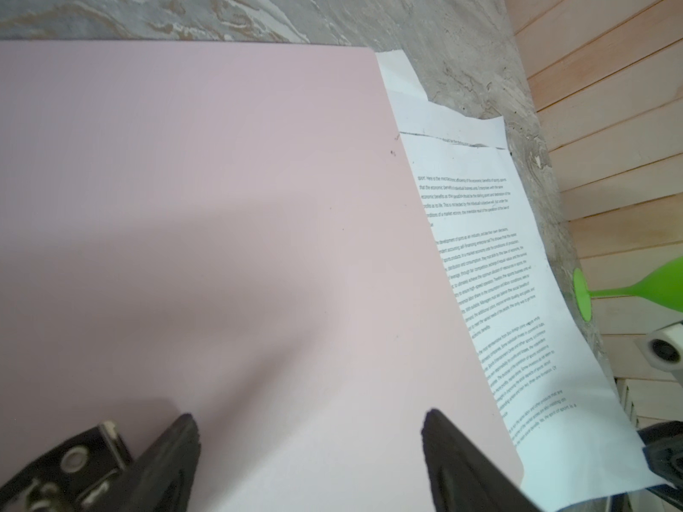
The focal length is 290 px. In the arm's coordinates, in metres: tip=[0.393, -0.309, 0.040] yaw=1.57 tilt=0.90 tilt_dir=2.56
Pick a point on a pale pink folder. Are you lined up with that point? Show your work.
Pale pink folder: at (173, 249)
Going straight down, the gripper lands at: (273, 416)
Gap right in the picture: about -0.042 m
Gap up in the picture: about 0.056 m
Picture right, in the arm's axes = (cos(yaw), sin(yaw)) = (cos(1.57), sin(1.57)) = (0.001, 1.000)
Picture up, in the arm's axes = (-sin(yaw), cos(yaw)) = (-1.000, 0.001)
Move = gap right * picture right + gap up * picture up = -0.042 * (0.001, 1.000) + 0.056 * (-1.000, 0.001) = (-0.056, -0.042) m
Goal = tip + move = (0.393, -0.309) + (-0.056, -0.042) = (0.337, -0.351) m
Distance to move = sqrt((-0.056)^2 + (-0.042)^2) = 0.070 m
Lined up (within 0.02 m)? 0.070 >= 0.02, so no
